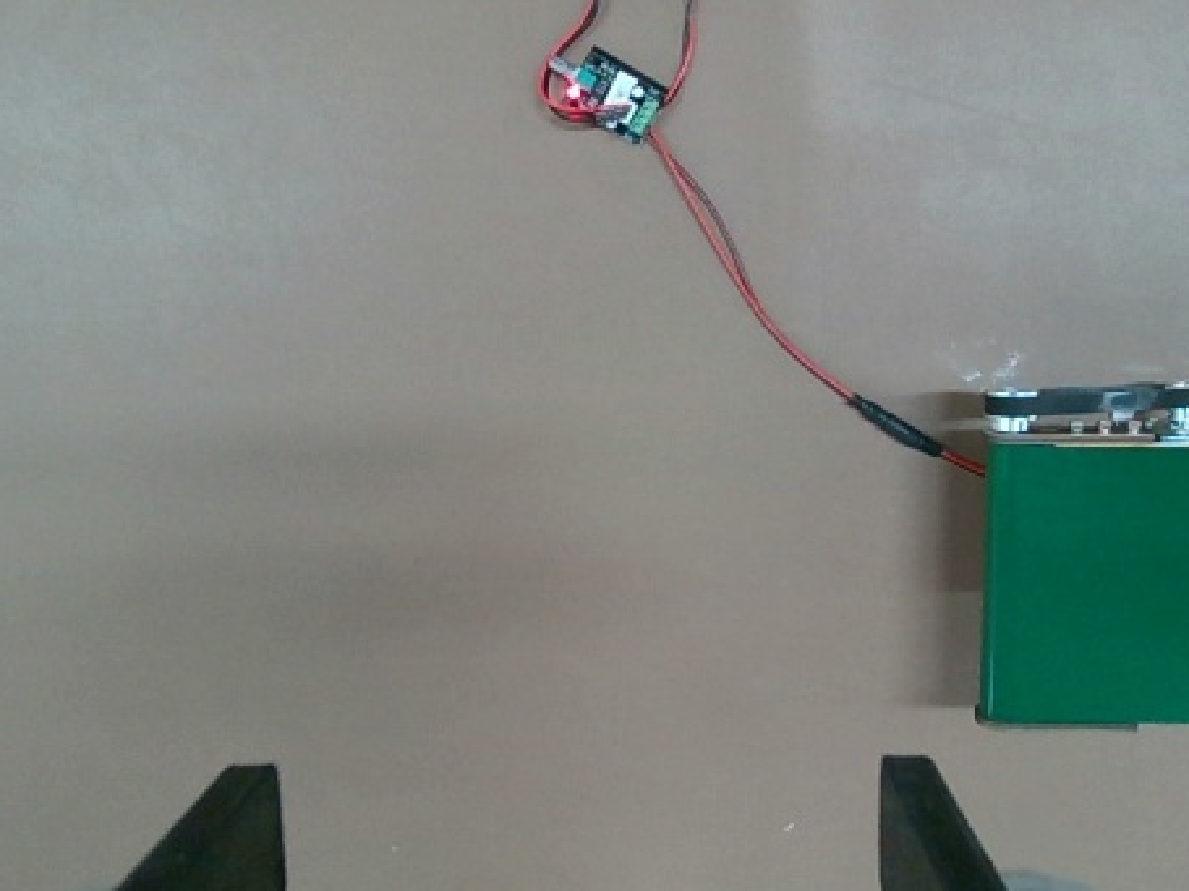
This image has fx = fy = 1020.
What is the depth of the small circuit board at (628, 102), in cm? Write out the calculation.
Actual size: about 4.9 cm
Endpoints: (578, 74), (655, 118)
Size in the image = sqrt((655 - 578)^2 + (118 - 74)^2) = 89 px
Distance from the camera = focal length * actual size / size in the image = 1020 * 4.9 / 89 = 56.2 cm
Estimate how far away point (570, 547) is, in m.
0.605
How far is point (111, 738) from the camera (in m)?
0.638
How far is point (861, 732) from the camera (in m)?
0.611
